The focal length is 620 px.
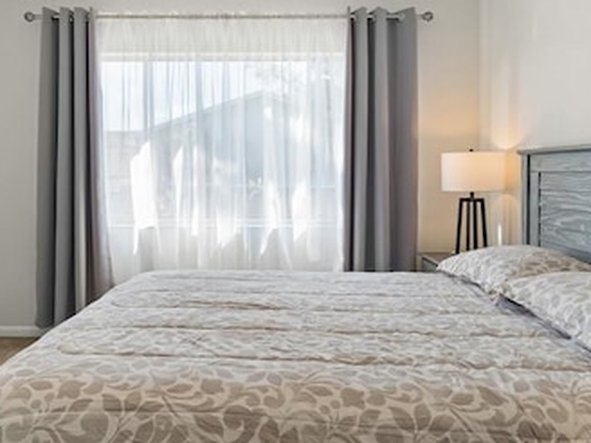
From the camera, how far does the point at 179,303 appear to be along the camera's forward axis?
7.99ft

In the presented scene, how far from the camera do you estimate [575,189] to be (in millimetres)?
2887

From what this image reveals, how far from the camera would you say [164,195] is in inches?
169

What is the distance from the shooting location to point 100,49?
4.22 metres

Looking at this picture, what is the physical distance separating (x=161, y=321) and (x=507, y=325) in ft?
3.84

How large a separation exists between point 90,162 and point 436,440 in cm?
333

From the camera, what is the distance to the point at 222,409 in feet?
4.95

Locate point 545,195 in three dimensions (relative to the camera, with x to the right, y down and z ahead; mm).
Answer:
(1285, -141, 3234)

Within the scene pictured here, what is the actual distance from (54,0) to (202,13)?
3.49ft

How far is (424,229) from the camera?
4.42 meters

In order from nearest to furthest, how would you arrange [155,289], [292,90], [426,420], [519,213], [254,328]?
1. [426,420]
2. [254,328]
3. [155,289]
4. [519,213]
5. [292,90]

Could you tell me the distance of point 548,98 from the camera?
10.7ft

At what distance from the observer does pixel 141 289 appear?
2690 millimetres

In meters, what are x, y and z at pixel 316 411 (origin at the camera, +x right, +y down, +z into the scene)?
(0.05, 0.44, 1.51)

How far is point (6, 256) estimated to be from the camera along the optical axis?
4.41 meters

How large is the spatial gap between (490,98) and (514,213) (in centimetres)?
86

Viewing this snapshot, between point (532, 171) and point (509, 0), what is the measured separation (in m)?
1.16

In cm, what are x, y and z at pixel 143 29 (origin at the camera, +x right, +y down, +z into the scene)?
(-107, -135, 423)

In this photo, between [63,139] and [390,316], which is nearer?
[390,316]

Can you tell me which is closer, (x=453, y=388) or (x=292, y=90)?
(x=453, y=388)

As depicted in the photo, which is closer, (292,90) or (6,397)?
(6,397)

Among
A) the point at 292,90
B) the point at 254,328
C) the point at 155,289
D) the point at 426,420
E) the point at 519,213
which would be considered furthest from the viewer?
the point at 292,90

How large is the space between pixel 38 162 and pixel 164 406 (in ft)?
10.4
